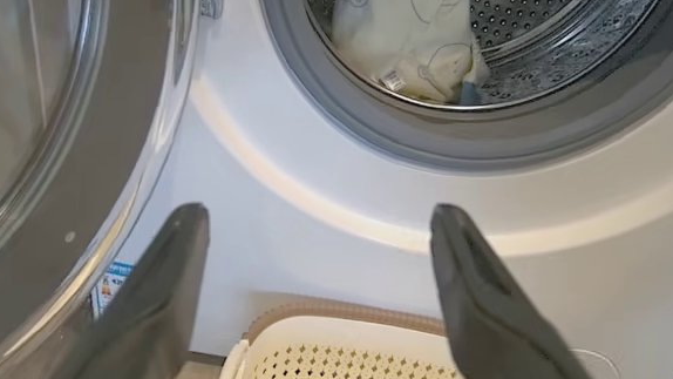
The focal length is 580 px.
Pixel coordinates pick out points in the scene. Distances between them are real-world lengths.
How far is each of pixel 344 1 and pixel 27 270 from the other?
1.191 feet

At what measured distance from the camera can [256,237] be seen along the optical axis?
51.2cm

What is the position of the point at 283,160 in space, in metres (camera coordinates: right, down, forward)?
(-0.043, -0.024, 0.472)

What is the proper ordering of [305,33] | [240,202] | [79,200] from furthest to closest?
1. [240,202]
2. [305,33]
3. [79,200]

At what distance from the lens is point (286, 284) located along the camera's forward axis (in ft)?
1.79

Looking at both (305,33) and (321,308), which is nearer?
(305,33)

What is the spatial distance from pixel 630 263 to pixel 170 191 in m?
0.39

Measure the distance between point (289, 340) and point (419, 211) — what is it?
17.5cm

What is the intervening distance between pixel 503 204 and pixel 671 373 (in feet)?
0.86

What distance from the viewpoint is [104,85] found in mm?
299

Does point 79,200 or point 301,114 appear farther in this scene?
point 301,114

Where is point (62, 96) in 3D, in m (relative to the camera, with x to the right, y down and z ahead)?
(-0.144, -0.049, 0.298)

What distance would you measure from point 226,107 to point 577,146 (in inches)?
10.67

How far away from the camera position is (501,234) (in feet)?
1.65

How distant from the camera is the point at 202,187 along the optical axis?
1.564 feet

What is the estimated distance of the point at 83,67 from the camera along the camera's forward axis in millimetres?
293

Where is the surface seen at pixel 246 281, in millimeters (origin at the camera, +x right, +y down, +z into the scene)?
(-83, 85, 547)

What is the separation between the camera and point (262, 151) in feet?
1.53

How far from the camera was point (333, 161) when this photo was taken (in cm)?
47.1

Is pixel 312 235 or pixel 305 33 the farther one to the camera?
pixel 312 235

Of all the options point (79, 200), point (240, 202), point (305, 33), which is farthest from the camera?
point (240, 202)

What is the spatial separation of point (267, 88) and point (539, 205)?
0.24m

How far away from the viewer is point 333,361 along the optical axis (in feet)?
1.89
